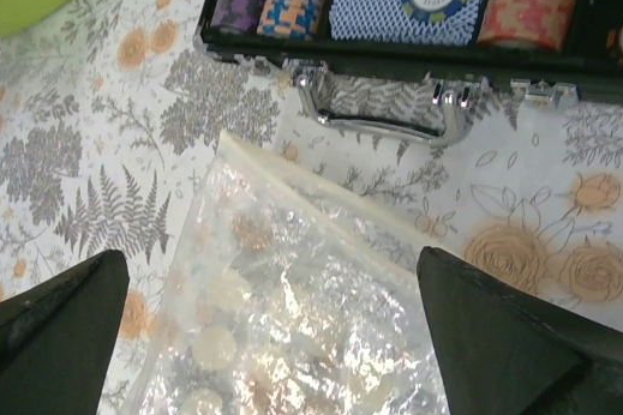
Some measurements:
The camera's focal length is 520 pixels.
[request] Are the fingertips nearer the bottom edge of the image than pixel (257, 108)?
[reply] yes
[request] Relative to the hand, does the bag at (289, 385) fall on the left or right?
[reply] right
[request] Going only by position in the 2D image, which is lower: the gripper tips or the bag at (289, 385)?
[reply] the bag at (289, 385)
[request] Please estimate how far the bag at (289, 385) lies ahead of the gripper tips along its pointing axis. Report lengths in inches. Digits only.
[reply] 1.4
